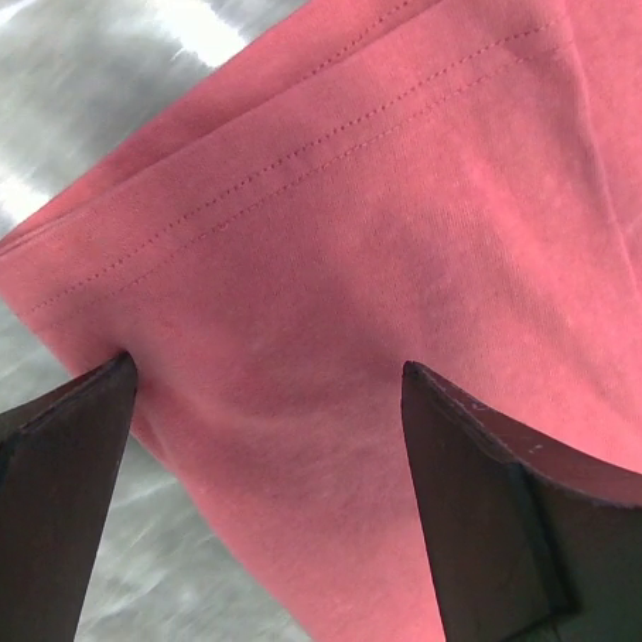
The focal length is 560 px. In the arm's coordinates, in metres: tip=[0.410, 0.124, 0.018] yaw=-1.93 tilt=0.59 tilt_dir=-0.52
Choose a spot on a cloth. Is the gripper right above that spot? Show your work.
Cloth: at (465, 168)
Spot straight below the gripper: (262, 361)
Gap right in the image ~ 0.056 m
Gap up in the image ~ 0.053 m
Image right, in the arm's axes = (cos(yaw), sin(yaw)) = (cos(-1.93), sin(-1.93)) = (-0.352, -0.936)
Image up, in the arm's axes = (-sin(yaw), cos(yaw)) = (0.936, -0.352)
Move = gap right * image right + gap up * image up = 0.056 * (-0.352, -0.936) + 0.053 * (0.936, -0.352) = (0.030, -0.071) m
New position = tip + move = (0.410, 0.124) + (0.030, -0.071) = (0.440, 0.053) m
Distance to move = sqrt(0.030**2 + (-0.071)**2) = 0.077 m
Lined up (within 0.02 m)? 0.077 >= 0.02, so no
